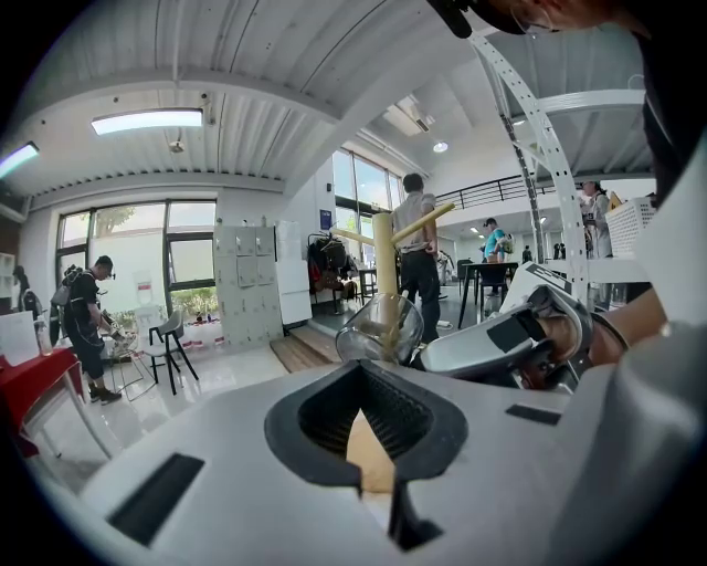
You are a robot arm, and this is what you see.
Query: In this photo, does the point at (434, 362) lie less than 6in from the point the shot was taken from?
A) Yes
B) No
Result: A)
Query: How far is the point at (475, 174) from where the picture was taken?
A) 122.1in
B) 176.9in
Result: B)
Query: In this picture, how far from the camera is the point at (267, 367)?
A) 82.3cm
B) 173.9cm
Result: B)
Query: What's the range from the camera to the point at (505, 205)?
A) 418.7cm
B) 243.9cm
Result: A)
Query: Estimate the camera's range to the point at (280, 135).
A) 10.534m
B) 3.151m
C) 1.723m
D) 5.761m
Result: C)
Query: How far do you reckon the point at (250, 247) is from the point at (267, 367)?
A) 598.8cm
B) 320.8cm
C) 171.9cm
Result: C)
